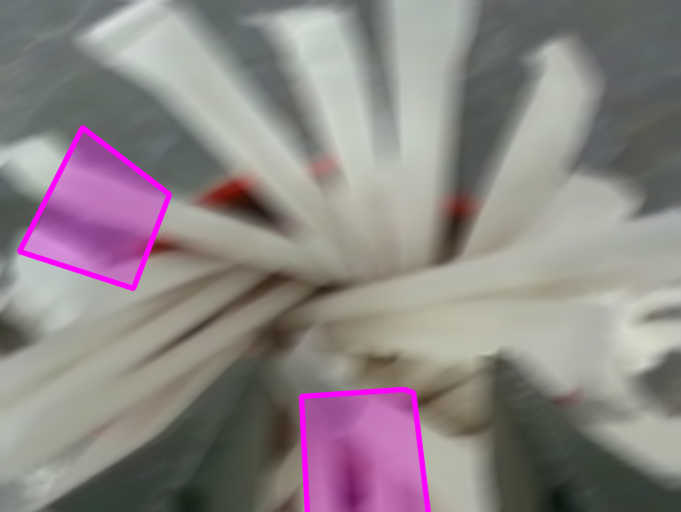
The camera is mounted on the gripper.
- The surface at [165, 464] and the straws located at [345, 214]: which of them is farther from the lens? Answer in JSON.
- {"value": "straws located at [345, 214]"}
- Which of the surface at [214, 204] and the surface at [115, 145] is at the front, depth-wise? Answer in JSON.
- {"value": "surface at [214, 204]"}
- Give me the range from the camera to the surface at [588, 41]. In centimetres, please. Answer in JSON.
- {"value_cm": 36.7}
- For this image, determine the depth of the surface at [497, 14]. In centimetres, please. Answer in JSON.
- {"value_cm": 36.9}
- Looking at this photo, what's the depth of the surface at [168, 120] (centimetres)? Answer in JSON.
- {"value_cm": 37.6}
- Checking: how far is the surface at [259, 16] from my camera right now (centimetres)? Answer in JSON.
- {"value_cm": 37.3}
